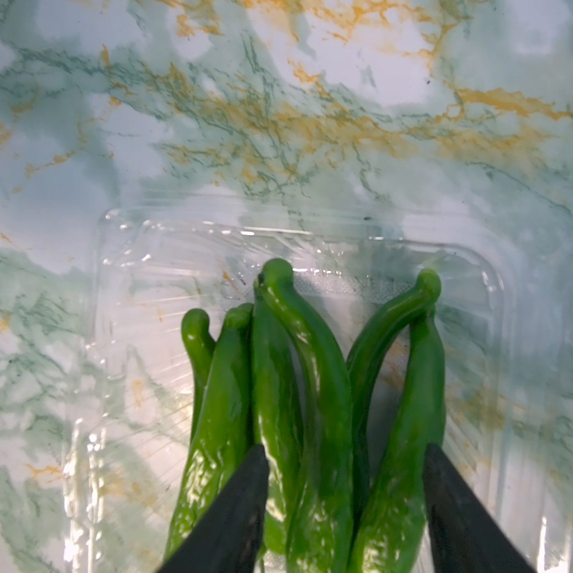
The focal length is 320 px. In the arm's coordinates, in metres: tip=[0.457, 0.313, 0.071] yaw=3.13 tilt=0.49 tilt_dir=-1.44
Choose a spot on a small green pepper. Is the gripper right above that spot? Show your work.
Small green pepper: pixel (275, 390)
Going straight down, the gripper lands at: (339, 439)
Offset right in the image ≈ -0.025 m
Offset up in the image ≈ 0.013 m
Image right, in the arm's axes = (cos(yaw), sin(yaw)) = (cos(3.13), sin(3.13)) = (-1.000, 0.012)
Image up, in the arm's axes = (-sin(yaw), cos(yaw)) = (-0.012, -1.000)
Move = offset right * image right + offset up * image up = -0.025 * (-1.000, 0.012) + 0.013 * (-0.012, -1.000) = (0.025, -0.013) m
Target = tip + move = (0.457, 0.313) + (0.025, -0.013) = (0.482, 0.300) m
Distance to move = sqrt(0.025^2 + (-0.013)^2) = 0.028 m
Lined up (within 0.02 m)? 0.028 >= 0.02, so no
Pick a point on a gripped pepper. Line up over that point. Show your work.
Gripped pepper: pixel (406, 307)
Going straight down, the gripper lands at: (339, 439)
Offset right in the image ≈ 0.026 m
Offset up in the image ≈ 0.041 m
Image right, in the arm's axes = (cos(yaw), sin(yaw)) = (cos(3.13), sin(3.13)) = (-1.000, 0.012)
Image up, in the arm's axes = (-sin(yaw), cos(yaw)) = (-0.012, -1.000)
Move = offset right * image right + offset up * image up = 0.026 * (-1.000, 0.012) + 0.041 * (-0.012, -1.000) = (-0.026, -0.041) m
Target = tip + move = (0.457, 0.313) + (-0.026, -0.041) = (0.431, 0.272) m
Distance to move = sqrt((-0.026)^2 + (-0.041)^2) = 0.049 m
Lined up before moving (within 0.02 m)? 0.049 >= 0.02, so no
